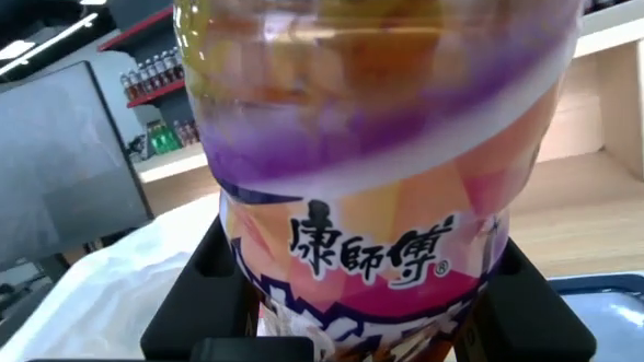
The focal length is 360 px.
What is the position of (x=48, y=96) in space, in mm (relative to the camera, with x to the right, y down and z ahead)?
(-440, -136, 571)

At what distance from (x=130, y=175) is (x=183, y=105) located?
5.655 feet

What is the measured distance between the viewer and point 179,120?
219.2 cm

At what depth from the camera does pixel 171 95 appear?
7.012 feet

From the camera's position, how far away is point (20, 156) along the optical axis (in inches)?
23.59

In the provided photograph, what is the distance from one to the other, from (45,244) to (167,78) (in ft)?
5.466

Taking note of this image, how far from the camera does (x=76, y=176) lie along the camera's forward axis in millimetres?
595

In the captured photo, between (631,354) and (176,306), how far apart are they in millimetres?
248

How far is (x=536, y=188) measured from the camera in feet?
1.669

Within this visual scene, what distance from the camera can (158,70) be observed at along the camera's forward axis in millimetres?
2062

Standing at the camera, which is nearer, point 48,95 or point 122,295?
point 122,295

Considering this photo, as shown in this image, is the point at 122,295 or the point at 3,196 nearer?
the point at 122,295

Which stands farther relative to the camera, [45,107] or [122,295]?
[45,107]

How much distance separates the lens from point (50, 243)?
2.014 feet

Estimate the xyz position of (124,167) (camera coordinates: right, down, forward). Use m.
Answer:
(-0.324, -0.021, 0.584)

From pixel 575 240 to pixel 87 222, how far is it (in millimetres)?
718

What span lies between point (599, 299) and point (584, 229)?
0.247 meters

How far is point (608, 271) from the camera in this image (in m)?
0.362

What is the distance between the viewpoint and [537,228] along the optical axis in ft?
1.524

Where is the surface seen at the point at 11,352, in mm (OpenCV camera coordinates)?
(-250, 139, 285)

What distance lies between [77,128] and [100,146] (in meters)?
0.046
